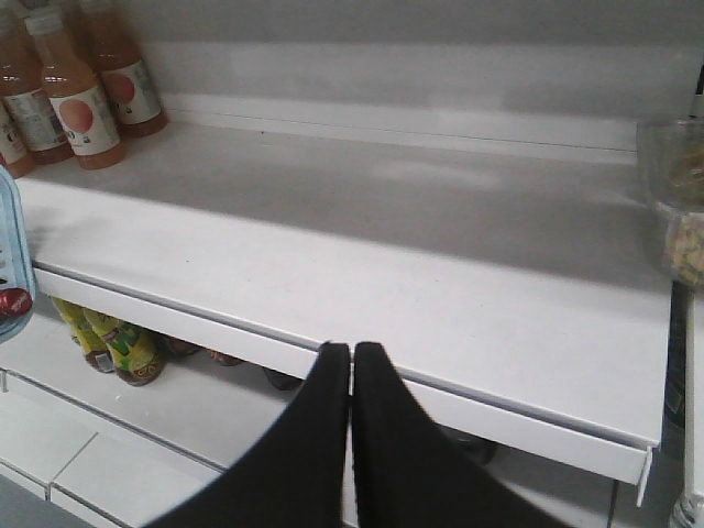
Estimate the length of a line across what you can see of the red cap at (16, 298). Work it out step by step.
Actual size ≈ 2.9 cm
Edge pixels: (16, 288), (16, 316)
Size in the image = 316 − 288 = 28 px
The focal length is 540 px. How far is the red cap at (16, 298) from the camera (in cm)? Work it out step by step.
Distance from the camera = focal length × actual size / size in the image = 540 × 2.9 / 28 = 55.9 cm
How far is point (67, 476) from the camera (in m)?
0.806
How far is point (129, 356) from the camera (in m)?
0.786
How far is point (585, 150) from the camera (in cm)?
58.8
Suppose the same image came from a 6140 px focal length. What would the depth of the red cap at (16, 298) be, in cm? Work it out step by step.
Distance from the camera = focal length × actual size / size in the image = 6140 × 2.9 / 28 = 635.9 cm
